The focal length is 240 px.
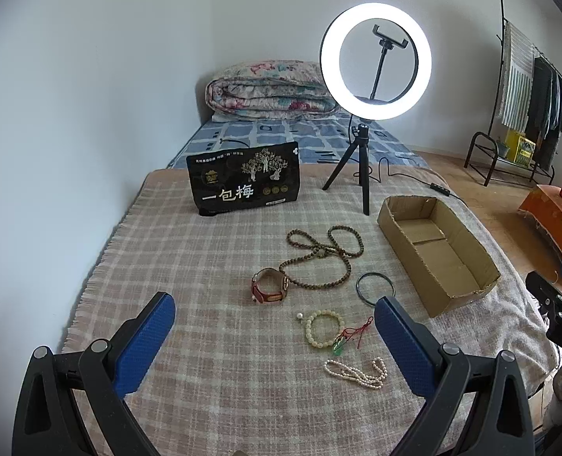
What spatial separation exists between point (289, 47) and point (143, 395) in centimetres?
181.7

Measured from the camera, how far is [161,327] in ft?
0.296

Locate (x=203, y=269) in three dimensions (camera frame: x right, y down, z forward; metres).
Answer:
(-0.135, 0.073, 0.404)

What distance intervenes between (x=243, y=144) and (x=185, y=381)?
84.4cm

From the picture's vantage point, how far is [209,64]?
121.9 centimetres

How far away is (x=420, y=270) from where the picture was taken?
1.134ft

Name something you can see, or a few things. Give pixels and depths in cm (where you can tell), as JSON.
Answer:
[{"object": "pale bead bracelet", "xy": [322, 329]}, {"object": "green pendant", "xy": [346, 338], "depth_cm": 30.9}, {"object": "checked blanket", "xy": [193, 261], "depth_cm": 41.6}, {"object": "black bag", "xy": [244, 183], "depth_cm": 50.9}, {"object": "tripod", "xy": [363, 137], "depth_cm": 48.9}, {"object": "red-brown strap", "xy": [270, 285], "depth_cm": 38.4}]

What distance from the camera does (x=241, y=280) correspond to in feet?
1.281

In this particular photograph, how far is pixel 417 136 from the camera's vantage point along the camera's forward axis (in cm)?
176.2

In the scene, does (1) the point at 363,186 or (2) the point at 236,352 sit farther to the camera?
(1) the point at 363,186

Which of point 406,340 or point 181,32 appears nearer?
point 406,340

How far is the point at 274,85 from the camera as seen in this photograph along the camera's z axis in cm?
108.4

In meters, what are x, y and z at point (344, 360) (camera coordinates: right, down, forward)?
(0.087, 0.180, 0.286)

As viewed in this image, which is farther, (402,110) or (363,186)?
(363,186)

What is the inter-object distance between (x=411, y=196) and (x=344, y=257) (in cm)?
22.1

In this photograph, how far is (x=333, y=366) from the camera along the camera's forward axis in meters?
0.279

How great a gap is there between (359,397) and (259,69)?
50.98 inches

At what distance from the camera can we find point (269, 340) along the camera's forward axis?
311mm
